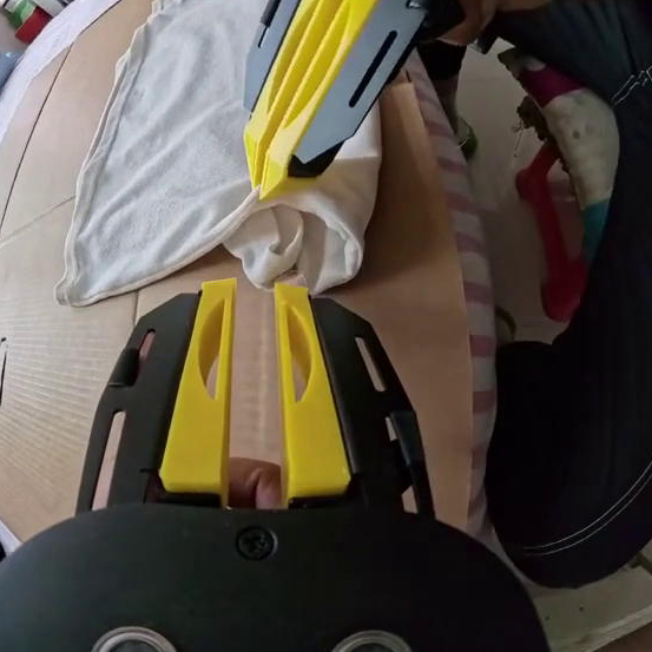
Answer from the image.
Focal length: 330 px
Input: Let me know the depth of point (54, 310). [metres] Reply in plain English.
Output: Approximately 0.473 meters.
Input: How far does the camera sit from point (402, 368), in metres? Reply in plain English.
Output: 0.312 meters from the camera.
Input: Depth reading at point (149, 53), in metres? Reply in plain English.
Output: Close to 0.509 meters.
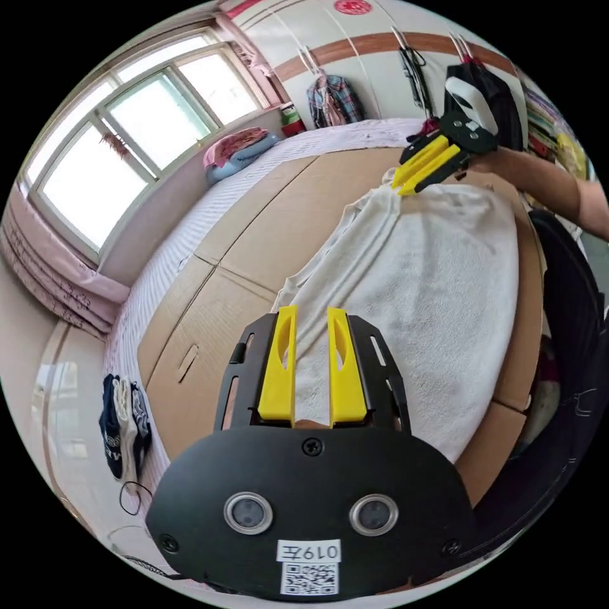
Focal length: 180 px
Input: Let me know the depth of point (270, 284). [metres] Reply in plain English.
Output: Approximately 0.554 meters.
Input: How far does the camera sit from point (408, 360), in metres? Reply in plain English.
Output: 0.300 meters from the camera.
Input: Depth reading at point (220, 167), in metres? Reply in plain English.
Output: Close to 1.759 meters.
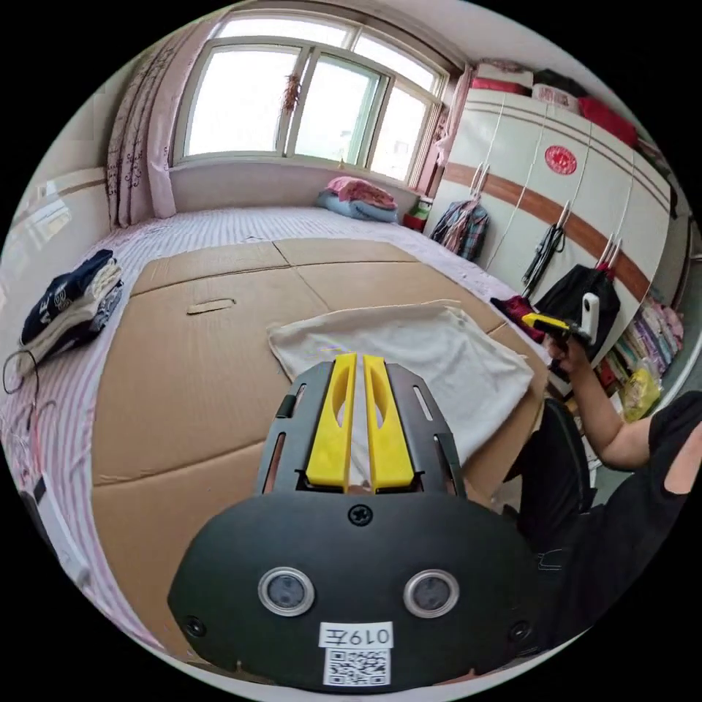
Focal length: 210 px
Input: Let me know the depth of point (482, 235). [metres] Reply in plain English.
Output: Approximately 2.555 meters.
Input: How far does the camera sit from point (465, 305), in metres? Reply in plain English.
Output: 1.046 meters from the camera.
Input: Depth reading at point (455, 341), in metres? Reply in plain English.
Output: Close to 0.735 meters.
